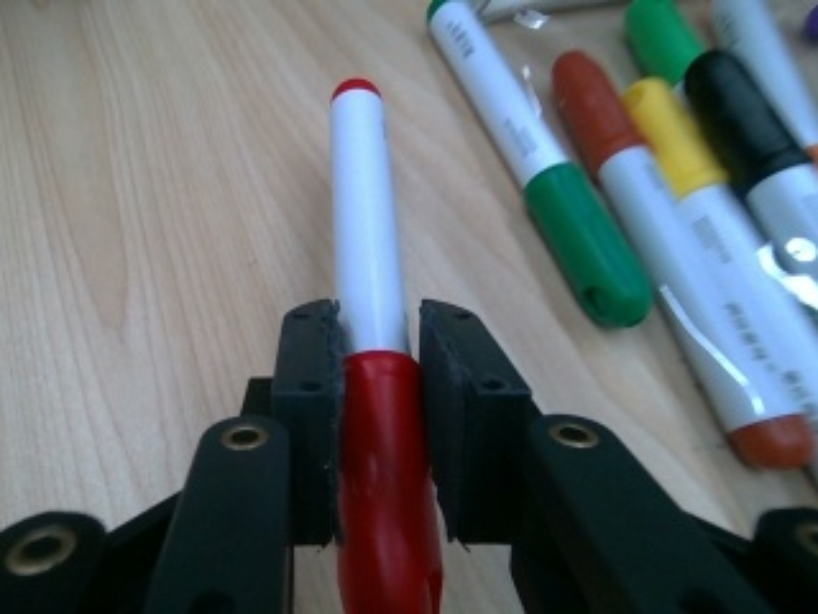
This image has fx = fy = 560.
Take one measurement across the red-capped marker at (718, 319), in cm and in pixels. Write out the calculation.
True span ≈ 13.1 cm
Edge pixels: (579, 52), (795, 467)
Span in the image = √((795 - 579)² + (467 - 52)²) = 468 px
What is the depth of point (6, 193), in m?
0.160
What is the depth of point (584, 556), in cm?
5.3
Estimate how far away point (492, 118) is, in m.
0.171
